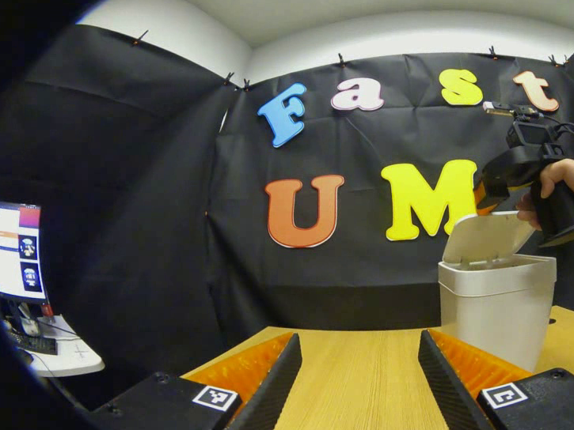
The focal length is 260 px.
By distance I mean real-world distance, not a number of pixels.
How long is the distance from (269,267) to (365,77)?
40.98 inches

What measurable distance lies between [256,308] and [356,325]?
1.287ft

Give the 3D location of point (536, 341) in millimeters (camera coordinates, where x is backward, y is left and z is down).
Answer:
(-205, -383, 238)

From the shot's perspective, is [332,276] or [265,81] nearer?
[332,276]

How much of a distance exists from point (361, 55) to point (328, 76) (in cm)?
27.1

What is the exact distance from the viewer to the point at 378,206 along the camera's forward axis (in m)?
0.84

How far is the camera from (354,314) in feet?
2.56

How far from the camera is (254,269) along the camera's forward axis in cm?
93.9

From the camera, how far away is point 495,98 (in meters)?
0.71

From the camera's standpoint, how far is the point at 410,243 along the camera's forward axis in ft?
2.52

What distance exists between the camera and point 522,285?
229mm

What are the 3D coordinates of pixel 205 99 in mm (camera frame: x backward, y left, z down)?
(-1072, 437, -618)

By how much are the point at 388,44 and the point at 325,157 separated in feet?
3.08

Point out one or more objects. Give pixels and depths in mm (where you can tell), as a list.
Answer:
- bin (498, 307): 242 mm
- half-lowered lid (488, 236)
- desk (351, 406): 315 mm

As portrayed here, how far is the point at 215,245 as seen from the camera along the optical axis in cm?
99.8

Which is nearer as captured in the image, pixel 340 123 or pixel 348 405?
pixel 348 405

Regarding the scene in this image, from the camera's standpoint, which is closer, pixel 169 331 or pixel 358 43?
pixel 169 331

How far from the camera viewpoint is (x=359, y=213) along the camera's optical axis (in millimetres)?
860
